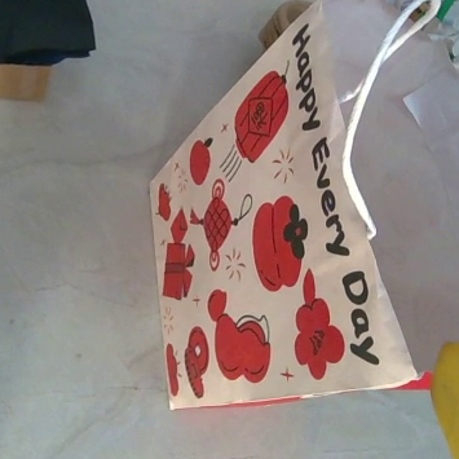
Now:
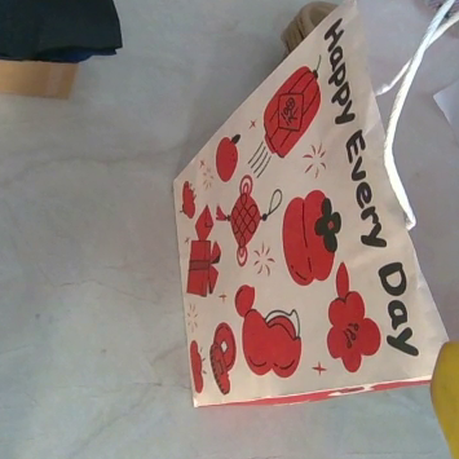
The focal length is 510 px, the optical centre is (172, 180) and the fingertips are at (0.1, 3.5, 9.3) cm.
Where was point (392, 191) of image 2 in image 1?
[353, 201]
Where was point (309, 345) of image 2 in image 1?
[278, 351]
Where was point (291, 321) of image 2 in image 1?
[261, 326]
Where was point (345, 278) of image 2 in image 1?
[312, 285]
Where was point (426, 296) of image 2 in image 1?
[386, 306]
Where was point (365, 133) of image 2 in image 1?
[329, 141]
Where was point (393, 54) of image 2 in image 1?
[363, 59]
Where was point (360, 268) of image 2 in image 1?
[325, 275]
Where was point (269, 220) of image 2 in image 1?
[240, 225]
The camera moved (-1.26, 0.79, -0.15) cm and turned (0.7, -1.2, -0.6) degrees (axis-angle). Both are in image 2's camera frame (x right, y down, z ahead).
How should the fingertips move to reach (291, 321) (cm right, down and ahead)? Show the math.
Same point in image 1: (261, 326)
Lens distortion: small
Without the rotation = (261, 326) rotated by (-0.7, 1.2, 0.6) degrees = (271, 334)
Disparity in x = 271 - 291 = -20 px
Pixels from centre = 271 - 172 = 99 px
Depth = (focal length * move right - pixels from centre * move ahead) / disparity = (510 * (-1.26) - 99 * (-0.15)) / (-20) = (-642.6 - (-14.85)) / (-20) = -627.75 / (-20) = 31.4 cm
Right of the camera = (x - centre x) * depth / focal length = (291 - 172) * 31.4 / 510 = 7.3 cm
Down from the camera = (y - centre y) * depth / focal length = (321 - 180) * 31.4 / 510 = 8.7 cm
Offset = (right, down, depth) - fingertips = (7.3, 8.7, 31.4) - (0.1, 3.5, 9.3) = (7.2, 5.2, 22.1) cm
Is that point where the fingertips would close? no
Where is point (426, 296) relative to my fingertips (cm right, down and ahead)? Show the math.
Same point in image 1: (386, 306)
Lens distortion: small
Without the rotation = (386, 306) rotated by (-0.7, 1.2, 0.6) degrees = (398, 316)
Disparity in x = 398 - 426 = -28 px
Pixels from centre = 398 - 172 = 226 px
Depth = (focal length * move right - pixels from centre * move ahead) / disparity = (510 * (-1.26) - 226 * (-0.15)) / (-28) = (-642.6 - (-33.9)) / (-28) = -608.7 / (-28) = 21.7 cm
Right of the camera = (x - centre x) * depth / focal length = (426 - 172) * 21.7 / 510 = 10.8 cm
Down from the camera = (y - centre y) * depth / focal length = (296 - 180) * 21.7 / 510 = 4.9 cm
Offset = (right, down, depth) - fingertips = (10.8, 4.9, 21.7) - (0.1, 3.5, 9.3) = (10.7, 1.4, 12.4) cm
Is that point where the fingertips would close? no
